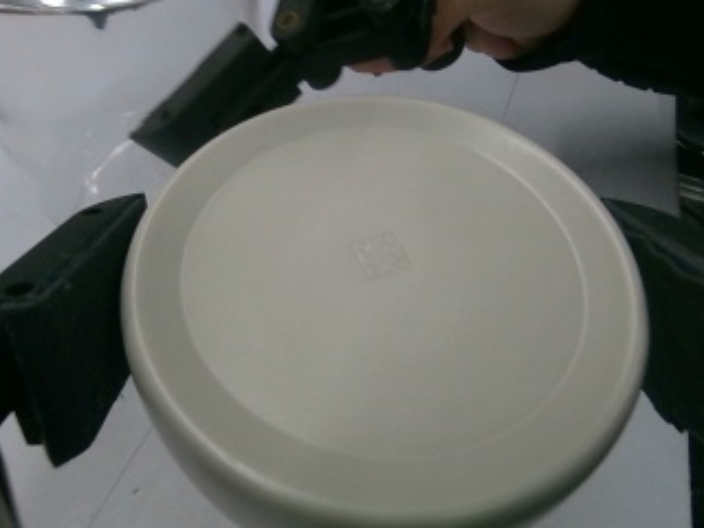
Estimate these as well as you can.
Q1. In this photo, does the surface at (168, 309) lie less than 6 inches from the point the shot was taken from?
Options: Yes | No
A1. Yes

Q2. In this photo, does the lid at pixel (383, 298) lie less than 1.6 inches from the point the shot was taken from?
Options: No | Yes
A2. No

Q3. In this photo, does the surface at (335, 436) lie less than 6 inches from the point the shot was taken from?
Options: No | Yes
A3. Yes

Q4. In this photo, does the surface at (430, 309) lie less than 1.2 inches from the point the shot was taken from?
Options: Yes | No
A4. No

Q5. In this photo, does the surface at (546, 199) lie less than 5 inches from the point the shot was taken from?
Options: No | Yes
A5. Yes

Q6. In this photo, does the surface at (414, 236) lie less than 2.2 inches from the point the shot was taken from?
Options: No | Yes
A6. No

